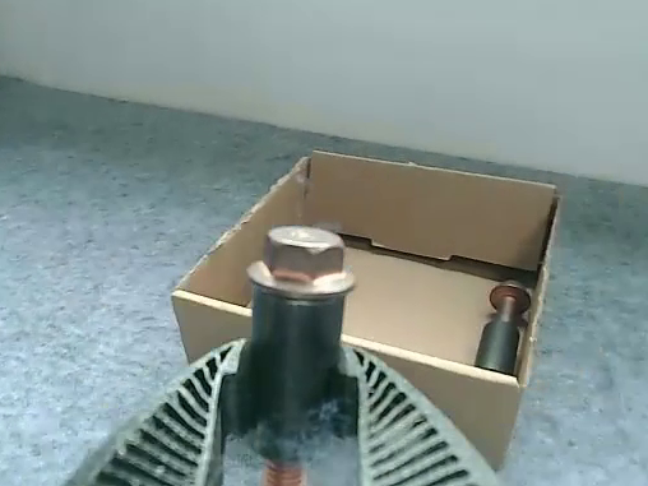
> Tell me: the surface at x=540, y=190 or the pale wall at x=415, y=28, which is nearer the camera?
The surface at x=540, y=190 sits closer.
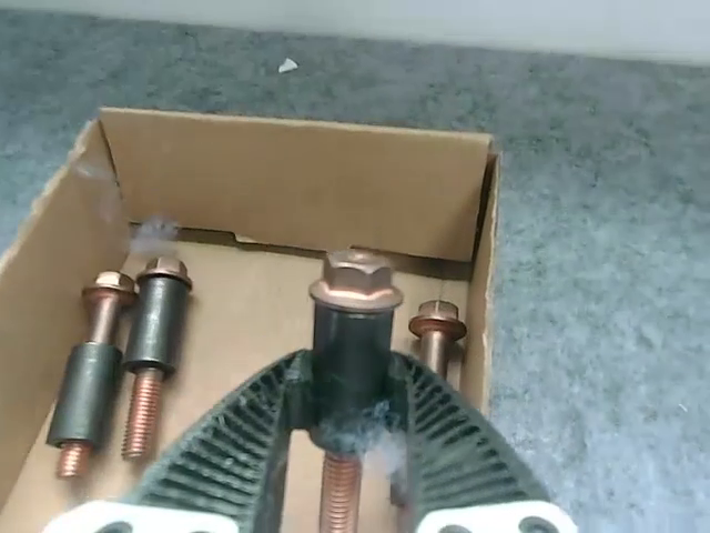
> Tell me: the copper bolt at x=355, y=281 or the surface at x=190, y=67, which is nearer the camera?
The copper bolt at x=355, y=281 sits closer.
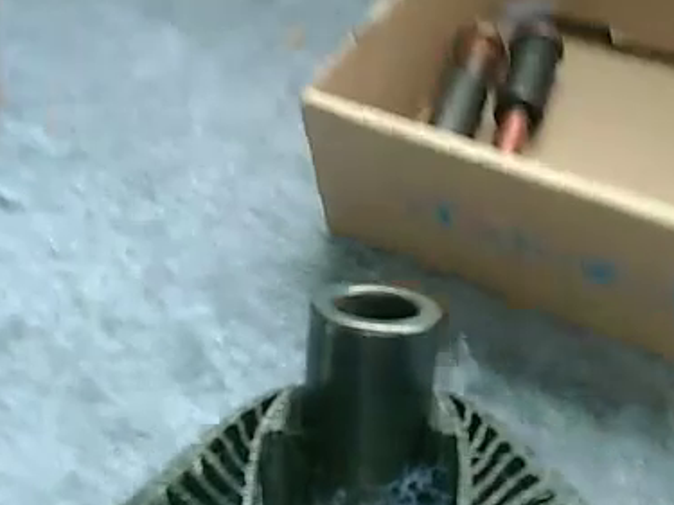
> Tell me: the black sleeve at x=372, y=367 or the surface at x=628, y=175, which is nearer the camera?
The black sleeve at x=372, y=367 sits closer.
